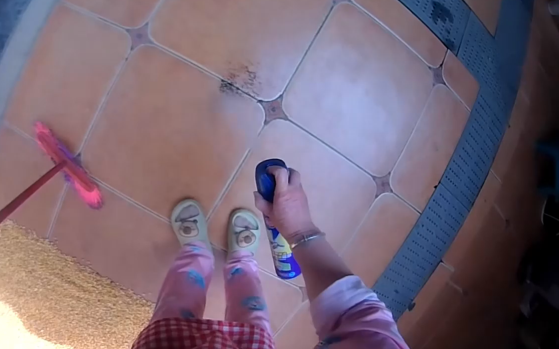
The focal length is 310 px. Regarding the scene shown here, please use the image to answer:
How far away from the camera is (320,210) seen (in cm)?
110.4

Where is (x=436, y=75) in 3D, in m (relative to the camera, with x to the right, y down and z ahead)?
(0.655, -0.389, 1.088)

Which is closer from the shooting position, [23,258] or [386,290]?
[23,258]

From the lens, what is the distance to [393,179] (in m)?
1.133

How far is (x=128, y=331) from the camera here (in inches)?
41.43

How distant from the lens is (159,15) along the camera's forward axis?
849mm

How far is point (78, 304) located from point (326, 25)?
141.9 centimetres

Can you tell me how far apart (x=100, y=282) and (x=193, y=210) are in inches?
19.51

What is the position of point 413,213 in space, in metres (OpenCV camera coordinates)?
(0.556, 0.153, 1.171)

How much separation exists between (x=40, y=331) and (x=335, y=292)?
1427mm

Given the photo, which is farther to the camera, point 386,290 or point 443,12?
point 386,290

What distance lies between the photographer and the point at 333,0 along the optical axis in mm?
948

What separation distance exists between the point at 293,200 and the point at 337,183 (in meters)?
0.610

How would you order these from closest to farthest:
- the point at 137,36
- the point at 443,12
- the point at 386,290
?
the point at 137,36
the point at 443,12
the point at 386,290

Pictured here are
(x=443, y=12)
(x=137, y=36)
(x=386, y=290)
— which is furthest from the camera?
(x=386, y=290)

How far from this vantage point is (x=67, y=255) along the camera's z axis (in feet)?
3.077

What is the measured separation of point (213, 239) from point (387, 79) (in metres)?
0.857

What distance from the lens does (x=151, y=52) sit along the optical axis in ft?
2.868

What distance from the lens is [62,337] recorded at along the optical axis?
0.998 meters

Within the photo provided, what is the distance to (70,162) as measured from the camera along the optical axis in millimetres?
842

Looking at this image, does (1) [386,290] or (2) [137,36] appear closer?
(2) [137,36]

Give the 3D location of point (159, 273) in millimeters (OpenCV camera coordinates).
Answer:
(-434, 375, 1041)

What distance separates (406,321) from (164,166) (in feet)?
4.401
